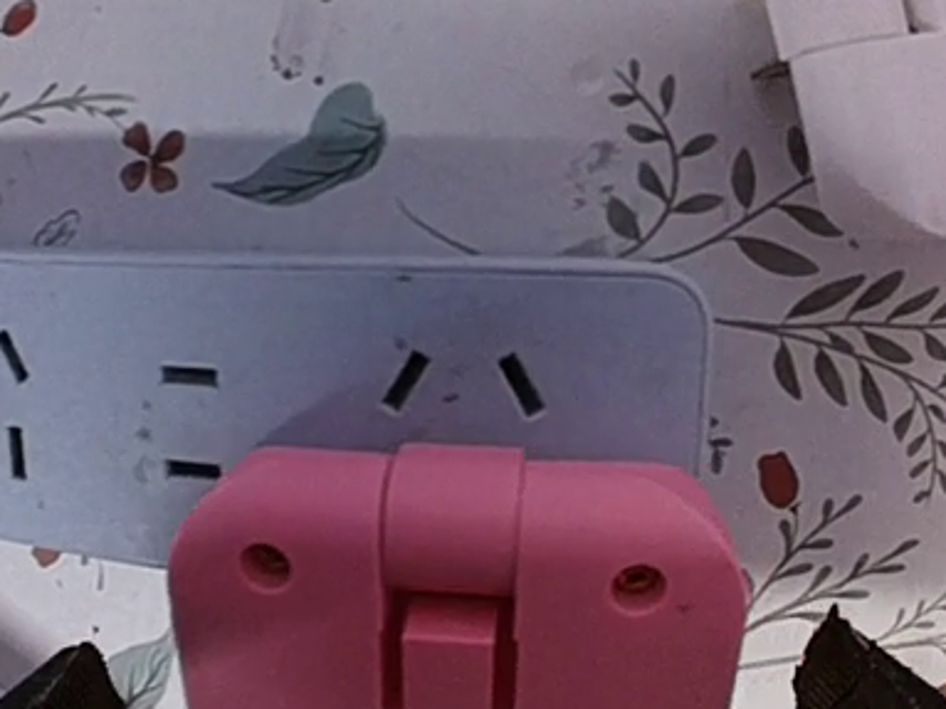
Of the pale blue power strip and the pink plug, the object closer to the gripper's fingertips is the pink plug.
The horizontal direction the white adapter must move in the image to reach the pink plug is left.
best vertical move in the frame to get away from the white adapter: down
